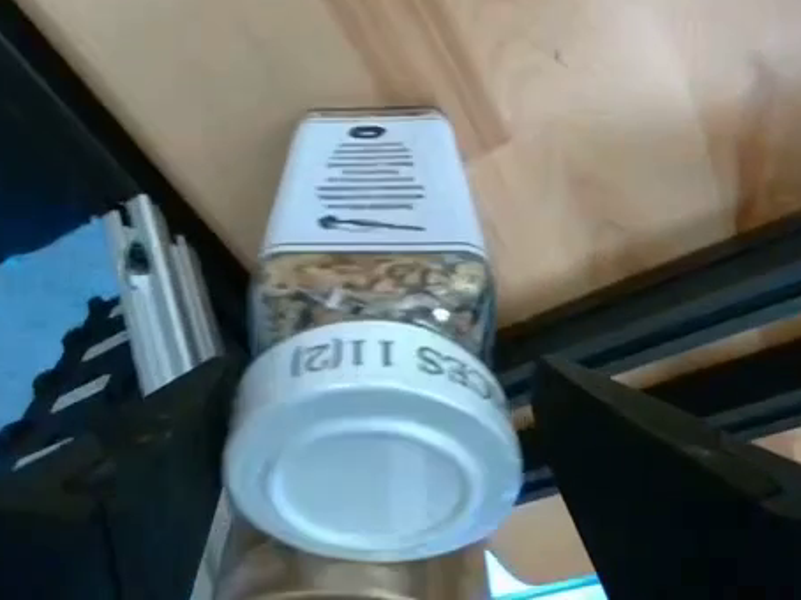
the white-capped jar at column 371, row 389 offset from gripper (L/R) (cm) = left: 0.6
